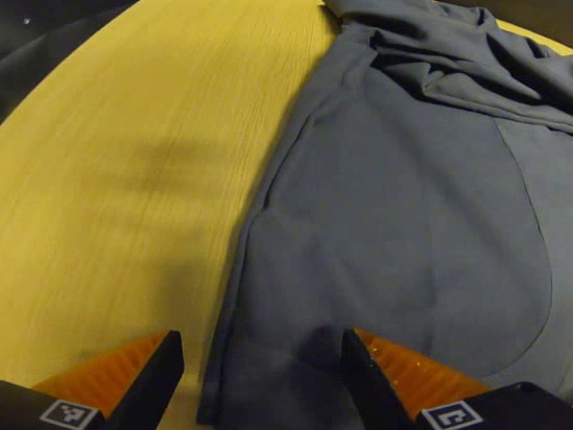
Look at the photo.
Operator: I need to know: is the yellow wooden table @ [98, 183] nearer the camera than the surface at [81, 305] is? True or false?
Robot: False.
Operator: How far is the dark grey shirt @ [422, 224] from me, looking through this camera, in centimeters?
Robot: Approximately 20.6 centimeters.
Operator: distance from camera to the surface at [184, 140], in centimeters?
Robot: Estimated at 23.1 centimeters.
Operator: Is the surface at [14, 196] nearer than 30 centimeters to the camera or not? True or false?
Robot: True.
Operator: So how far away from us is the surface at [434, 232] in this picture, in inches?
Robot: Close to 8.0 inches.
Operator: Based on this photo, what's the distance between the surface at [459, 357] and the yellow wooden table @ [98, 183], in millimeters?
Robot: Best guess: 264 millimeters.
